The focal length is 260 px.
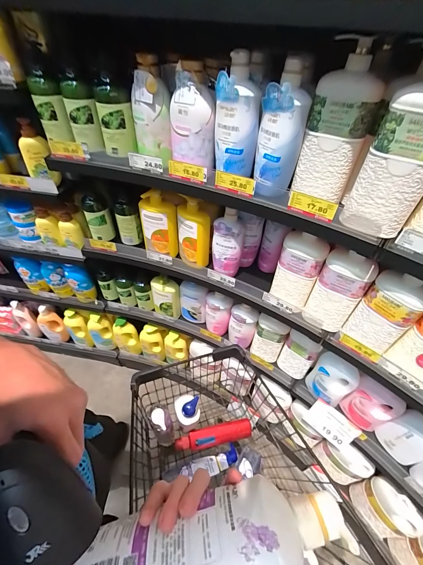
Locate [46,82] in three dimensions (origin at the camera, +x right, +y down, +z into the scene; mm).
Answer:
(-369, -446, 577)

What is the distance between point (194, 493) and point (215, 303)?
70.4 cm

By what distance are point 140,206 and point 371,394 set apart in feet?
2.802

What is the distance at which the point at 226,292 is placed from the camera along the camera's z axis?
794 mm

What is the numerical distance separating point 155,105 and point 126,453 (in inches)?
51.67

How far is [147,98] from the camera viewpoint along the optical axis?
0.546 metres

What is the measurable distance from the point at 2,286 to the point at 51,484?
129.3 cm

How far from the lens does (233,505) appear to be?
22.2 centimetres

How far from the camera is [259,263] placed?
32.56 inches

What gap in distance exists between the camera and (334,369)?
77.4 cm

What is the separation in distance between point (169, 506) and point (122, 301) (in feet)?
3.082

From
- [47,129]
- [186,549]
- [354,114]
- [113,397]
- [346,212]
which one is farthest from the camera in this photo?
[113,397]

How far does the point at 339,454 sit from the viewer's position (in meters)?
0.865

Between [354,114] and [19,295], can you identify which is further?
[19,295]

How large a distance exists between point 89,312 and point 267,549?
3.887 feet

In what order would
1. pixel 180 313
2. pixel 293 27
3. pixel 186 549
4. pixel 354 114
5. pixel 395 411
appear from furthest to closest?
pixel 180 313 → pixel 395 411 → pixel 354 114 → pixel 293 27 → pixel 186 549

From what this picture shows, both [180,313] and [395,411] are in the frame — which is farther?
[180,313]

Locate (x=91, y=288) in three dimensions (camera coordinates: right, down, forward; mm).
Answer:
(-505, 24, 1086)

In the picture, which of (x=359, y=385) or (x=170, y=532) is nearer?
(x=170, y=532)

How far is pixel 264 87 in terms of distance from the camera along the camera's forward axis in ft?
1.673

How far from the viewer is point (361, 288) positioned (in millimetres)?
567

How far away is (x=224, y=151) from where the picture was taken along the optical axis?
540 millimetres

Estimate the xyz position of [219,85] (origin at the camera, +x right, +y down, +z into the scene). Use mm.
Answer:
(16, -364, 477)
